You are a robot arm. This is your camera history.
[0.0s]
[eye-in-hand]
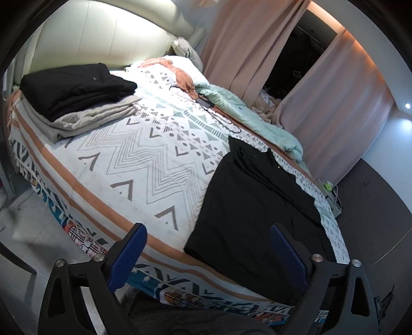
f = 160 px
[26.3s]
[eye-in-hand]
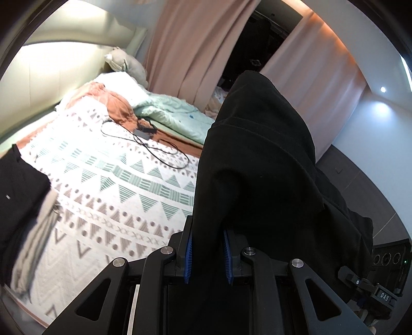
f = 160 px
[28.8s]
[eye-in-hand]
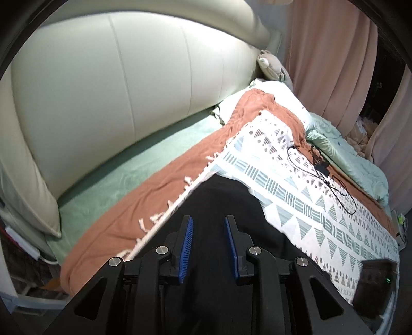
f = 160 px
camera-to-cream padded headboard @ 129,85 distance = 25.1 centimetres
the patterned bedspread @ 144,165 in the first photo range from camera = 27.0 centimetres
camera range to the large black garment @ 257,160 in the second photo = 9.8 centimetres
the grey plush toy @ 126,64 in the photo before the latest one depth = 78.2 centimetres
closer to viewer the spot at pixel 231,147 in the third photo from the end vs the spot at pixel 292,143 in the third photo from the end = the spot at pixel 231,147 in the third photo from the end
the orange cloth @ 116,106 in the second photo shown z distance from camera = 67.2 centimetres
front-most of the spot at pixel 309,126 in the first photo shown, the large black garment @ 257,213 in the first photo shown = the large black garment @ 257,213 in the first photo shown
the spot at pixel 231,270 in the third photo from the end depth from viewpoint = 20.5 centimetres
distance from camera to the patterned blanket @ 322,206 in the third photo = 46.4 centimetres
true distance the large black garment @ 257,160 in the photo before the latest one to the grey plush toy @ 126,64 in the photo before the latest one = 119.3 centimetres
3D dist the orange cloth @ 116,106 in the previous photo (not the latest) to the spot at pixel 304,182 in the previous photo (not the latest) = 88.1 centimetres
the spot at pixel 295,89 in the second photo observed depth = 125.4 centimetres
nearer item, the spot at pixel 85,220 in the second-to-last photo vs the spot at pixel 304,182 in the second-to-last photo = the spot at pixel 304,182 in the second-to-last photo
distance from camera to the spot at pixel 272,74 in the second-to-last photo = 113.1 centimetres
